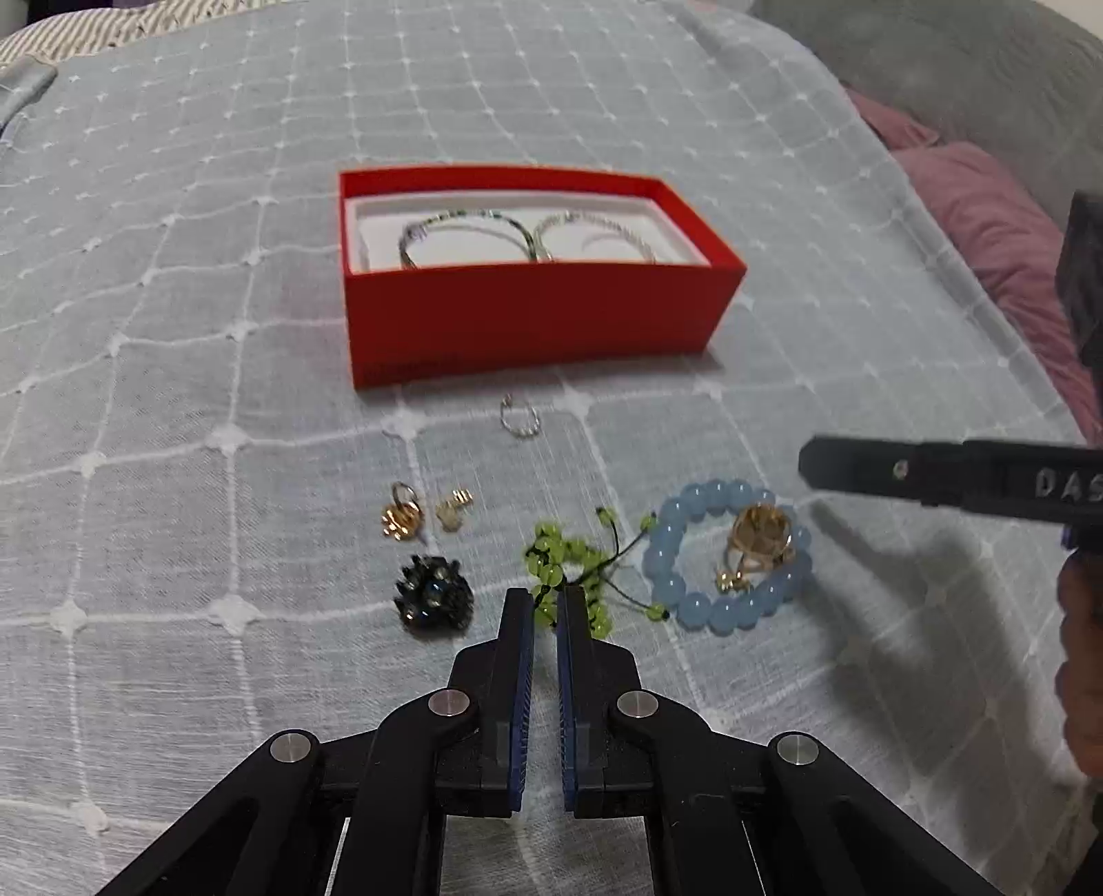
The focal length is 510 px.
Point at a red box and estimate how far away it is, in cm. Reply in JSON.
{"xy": [538, 324], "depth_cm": 20.3}
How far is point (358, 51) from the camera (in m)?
0.446
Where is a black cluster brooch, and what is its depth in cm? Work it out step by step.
Pixel: (434, 600)
Endpoints: (433, 555), (433, 633)
Apparent size = 633 - 555 = 78 px
Real size ≈ 2.4 cm
Distance = focal length × real size / apparent size = 510 × 2.4 / 78 = 15.7 cm
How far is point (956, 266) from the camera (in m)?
0.392
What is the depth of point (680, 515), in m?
0.193
